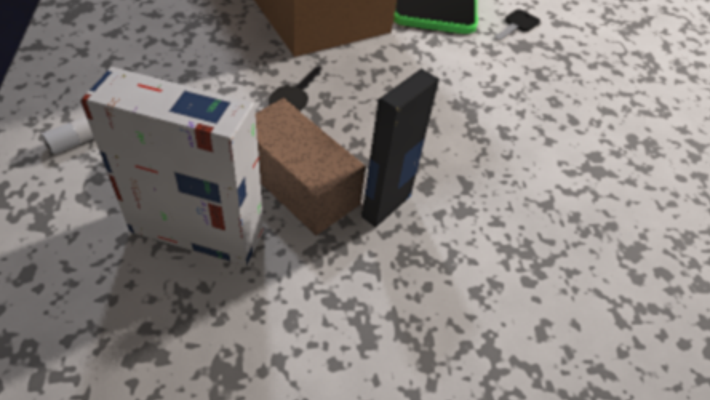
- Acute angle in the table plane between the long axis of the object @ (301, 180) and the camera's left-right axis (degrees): 47°
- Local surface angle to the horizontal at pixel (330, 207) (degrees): 90°
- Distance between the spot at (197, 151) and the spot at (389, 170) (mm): 100 mm
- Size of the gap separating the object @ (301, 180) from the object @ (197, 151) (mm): 21 mm
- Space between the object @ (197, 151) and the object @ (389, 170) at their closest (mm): 57 mm
